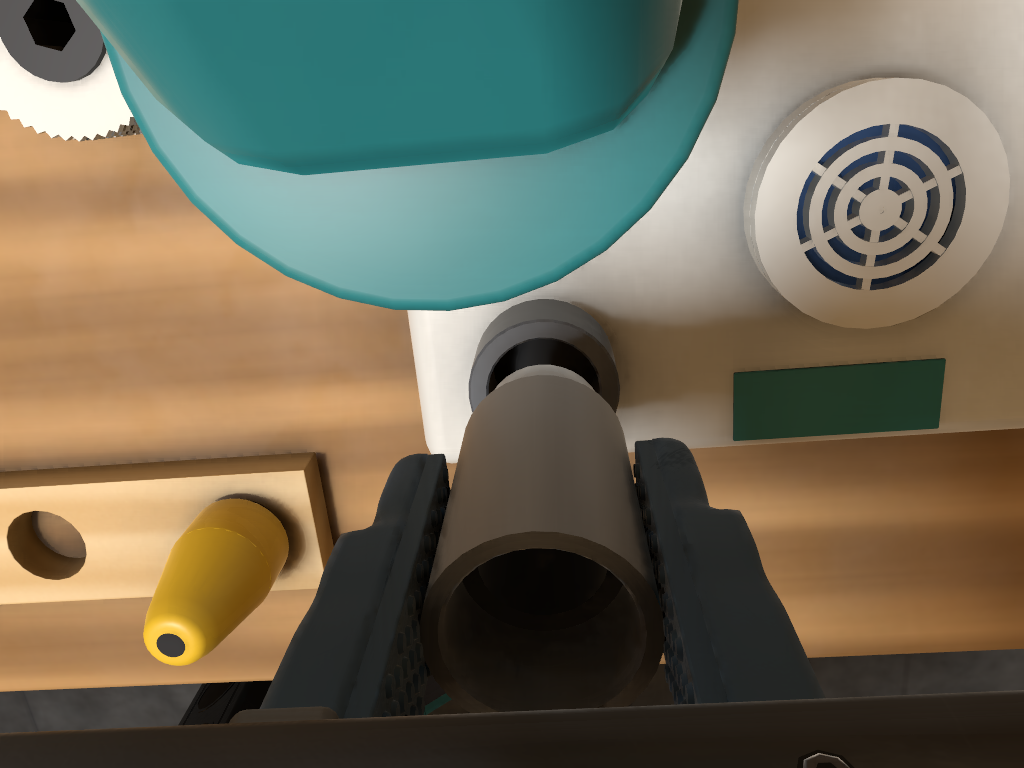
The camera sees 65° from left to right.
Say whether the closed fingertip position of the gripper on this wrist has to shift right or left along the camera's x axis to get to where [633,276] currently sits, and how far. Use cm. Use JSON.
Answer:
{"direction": "right", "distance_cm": 2.8}

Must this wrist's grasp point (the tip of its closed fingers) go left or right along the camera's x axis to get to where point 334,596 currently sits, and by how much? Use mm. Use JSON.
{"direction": "left", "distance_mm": 32}

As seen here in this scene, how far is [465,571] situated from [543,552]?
0.049m

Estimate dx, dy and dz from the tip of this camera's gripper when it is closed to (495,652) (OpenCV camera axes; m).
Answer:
(-0.009, 0.024, -0.025)

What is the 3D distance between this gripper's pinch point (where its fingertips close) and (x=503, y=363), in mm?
80

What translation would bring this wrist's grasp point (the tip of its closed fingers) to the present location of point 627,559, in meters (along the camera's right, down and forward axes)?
(0.010, 0.004, -0.046)

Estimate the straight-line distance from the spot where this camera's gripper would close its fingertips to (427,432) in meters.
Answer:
0.093

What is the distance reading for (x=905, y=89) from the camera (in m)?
0.184

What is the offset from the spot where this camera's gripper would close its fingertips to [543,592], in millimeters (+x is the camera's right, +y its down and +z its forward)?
(0, 18, -12)

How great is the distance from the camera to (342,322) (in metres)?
0.292

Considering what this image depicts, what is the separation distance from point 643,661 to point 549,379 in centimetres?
6.8

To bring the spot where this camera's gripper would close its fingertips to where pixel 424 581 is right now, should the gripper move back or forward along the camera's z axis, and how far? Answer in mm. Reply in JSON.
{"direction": "back", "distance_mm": 33}

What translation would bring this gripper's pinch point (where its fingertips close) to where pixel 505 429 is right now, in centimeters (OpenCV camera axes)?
(-0.7, -1.3, -1.1)

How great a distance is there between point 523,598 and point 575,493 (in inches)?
1.28

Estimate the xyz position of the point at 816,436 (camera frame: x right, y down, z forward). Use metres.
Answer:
(0.092, 0.016, 0.242)

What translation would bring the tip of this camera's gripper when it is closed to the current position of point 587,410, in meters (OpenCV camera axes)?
(0.009, -0.016, -0.001)

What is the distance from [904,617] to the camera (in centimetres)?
32.6

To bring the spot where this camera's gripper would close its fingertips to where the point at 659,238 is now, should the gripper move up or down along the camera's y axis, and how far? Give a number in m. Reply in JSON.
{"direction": "up", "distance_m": 0.062}

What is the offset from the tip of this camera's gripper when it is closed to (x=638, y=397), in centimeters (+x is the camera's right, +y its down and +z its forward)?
(3.1, -1.7, 7.6)

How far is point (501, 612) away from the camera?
145 millimetres
